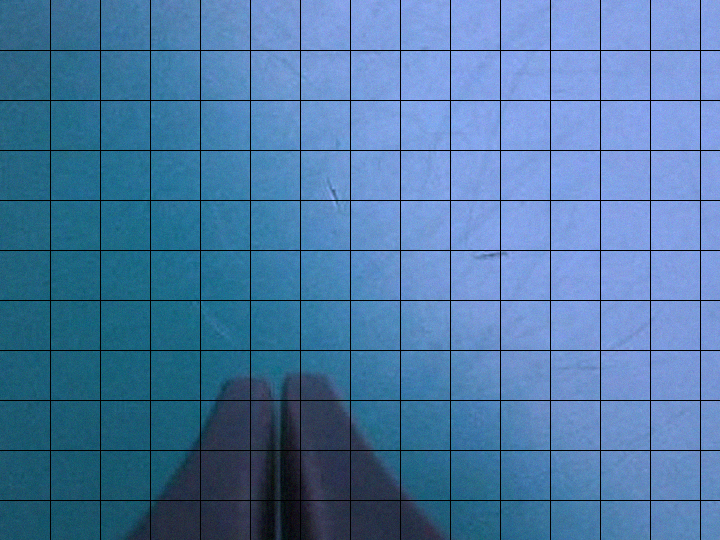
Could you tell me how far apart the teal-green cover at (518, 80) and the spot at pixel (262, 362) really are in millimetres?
118 millimeters
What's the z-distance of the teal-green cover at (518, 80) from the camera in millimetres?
287 millimeters
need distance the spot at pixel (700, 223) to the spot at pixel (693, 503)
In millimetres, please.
78 millimeters
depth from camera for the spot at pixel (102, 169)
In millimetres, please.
300 millimeters
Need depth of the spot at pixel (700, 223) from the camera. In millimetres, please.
276 millimeters
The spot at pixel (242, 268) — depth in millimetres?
289 millimeters
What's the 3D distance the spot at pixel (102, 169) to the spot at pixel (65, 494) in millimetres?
105 millimeters
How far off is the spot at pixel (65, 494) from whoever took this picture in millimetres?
286 millimeters
